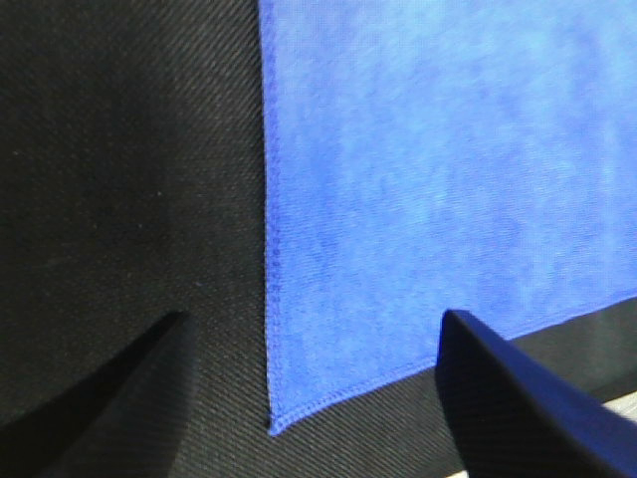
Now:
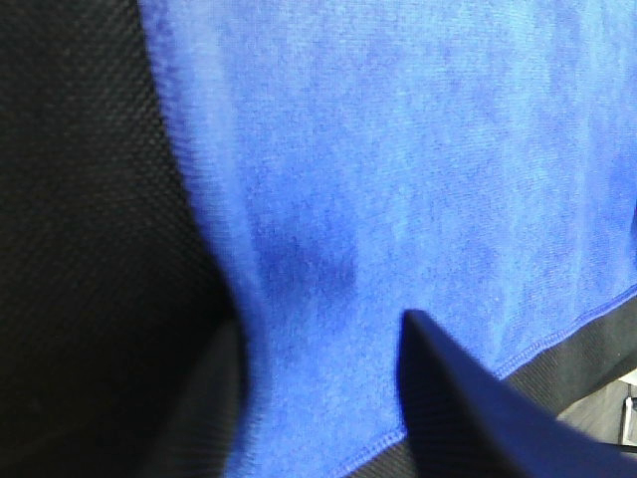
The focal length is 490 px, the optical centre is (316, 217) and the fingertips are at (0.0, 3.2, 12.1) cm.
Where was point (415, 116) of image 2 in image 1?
[451, 115]
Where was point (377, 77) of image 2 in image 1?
[421, 87]
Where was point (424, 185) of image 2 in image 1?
[459, 167]
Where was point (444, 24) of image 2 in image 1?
[473, 48]
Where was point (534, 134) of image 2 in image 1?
[558, 133]
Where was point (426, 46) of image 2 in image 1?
[459, 64]
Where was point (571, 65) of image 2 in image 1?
[593, 77]
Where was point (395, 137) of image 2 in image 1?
[434, 130]
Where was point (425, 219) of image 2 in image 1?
[460, 194]
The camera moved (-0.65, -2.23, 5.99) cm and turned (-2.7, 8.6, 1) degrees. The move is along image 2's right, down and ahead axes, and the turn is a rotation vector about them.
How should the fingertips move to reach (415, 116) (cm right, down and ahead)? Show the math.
Same point in image 1: (451, 115)
Lens distortion: small
Corrected for the turn = (451, 115) rotated by (2.7, -8.6, -1) degrees = (374, 92)
Disparity in x = 374 − 415 = -41 px
Pixels from centre = 374 − 316 = 58 px
Depth = (focal length × move right − pixels from centre × move ahead) ÷ disparity = (490 × (-0.65) − 58 × 5.99) ÷ (-41) = (-318.5 − 347.42) ÷ (-41) = -665.92 ÷ (-41) = 16.2 cm
Right of the camera = (x − centre x) × depth ÷ focal length = (415 − 316) × 16.2 ÷ 490 = 3.3 cm
Down from the camera = (y − centre y) × depth ÷ focal length = (116 − 217) × 16.2 ÷ 490 = -3.3 cm
From the fingertips = (right, down, depth) − fingertips = (3.3, -3.3, 16.2) − (0.0, 3.2, 12.1) = (3.3, -6.5, 4.1) cm
Would closing now pinch that exact spot? no
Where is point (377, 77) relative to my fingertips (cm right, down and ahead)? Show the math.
Same point in image 1: (421, 87)
Lens distortion: small
Corrected for the turn = (421, 87) rotated by (2.7, -8.6, -1) degrees = (344, 64)
Disparity in x = 344 − 377 = -33 px
Pixels from centre = 344 − 316 = 28 px
Depth = (focal length × move right − pixels from centre × move ahead) ÷ disparity = (490 × (-0.65) − 28 × 5.99) ÷ (-33) = (-318.5 − 167.72) ÷ (-33) = -486.22 ÷ (-33) = 14.7 cm
Right of the camera = (x − centre x) × depth ÷ focal length = (377 − 316) × 14.7 ÷ 490 = 1.8 cm
Down from the camera = (y − centre y) × depth ÷ focal length = (77 − 217) × 14.7 ÷ 490 = -4.2 cm
From the fingertips = (right, down, depth) − fingertips = (1.8, -4.2, 14.7) − (0.0, 3.2, 12.1) = (1.8, -7.4, 2.6) cm
Would closing now pinch that exact spot? no
